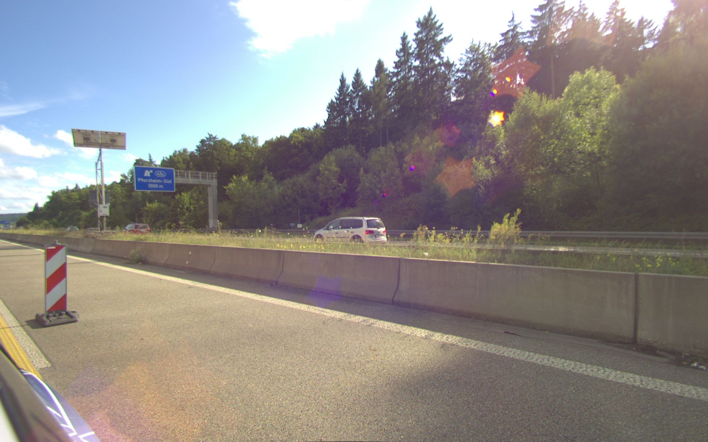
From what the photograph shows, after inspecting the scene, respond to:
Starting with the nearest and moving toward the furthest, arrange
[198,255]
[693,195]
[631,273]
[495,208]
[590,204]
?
1. [631,273]
2. [198,255]
3. [693,195]
4. [590,204]
5. [495,208]

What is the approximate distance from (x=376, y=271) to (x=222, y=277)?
5643mm

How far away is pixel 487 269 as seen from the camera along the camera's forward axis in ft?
18.8

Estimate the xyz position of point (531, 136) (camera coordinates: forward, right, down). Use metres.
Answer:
(24.70, 12.31, -5.46)

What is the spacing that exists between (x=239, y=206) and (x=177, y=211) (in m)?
20.6

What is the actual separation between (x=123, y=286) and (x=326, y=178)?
1585 inches

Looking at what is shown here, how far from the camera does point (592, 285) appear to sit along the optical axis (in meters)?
4.80

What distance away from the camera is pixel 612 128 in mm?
21802

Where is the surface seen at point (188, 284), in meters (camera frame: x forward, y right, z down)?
(9.43, -4.10, 1.60)

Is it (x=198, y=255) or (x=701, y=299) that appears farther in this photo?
(x=198, y=255)

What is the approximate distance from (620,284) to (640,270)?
0.40m

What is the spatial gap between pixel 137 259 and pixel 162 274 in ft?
14.5

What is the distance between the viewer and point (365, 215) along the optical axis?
130 ft

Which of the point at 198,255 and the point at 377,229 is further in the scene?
the point at 377,229

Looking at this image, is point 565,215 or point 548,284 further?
point 565,215

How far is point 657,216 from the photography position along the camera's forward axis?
2142cm

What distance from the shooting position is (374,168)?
3928 centimetres

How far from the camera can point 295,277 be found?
8.63m

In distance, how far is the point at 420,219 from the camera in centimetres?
3118

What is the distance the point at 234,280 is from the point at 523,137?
22392 mm

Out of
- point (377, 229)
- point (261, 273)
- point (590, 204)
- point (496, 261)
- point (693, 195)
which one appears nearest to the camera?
point (496, 261)

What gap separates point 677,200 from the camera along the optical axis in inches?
812

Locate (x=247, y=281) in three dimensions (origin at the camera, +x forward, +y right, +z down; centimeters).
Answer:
(985, -270, 161)
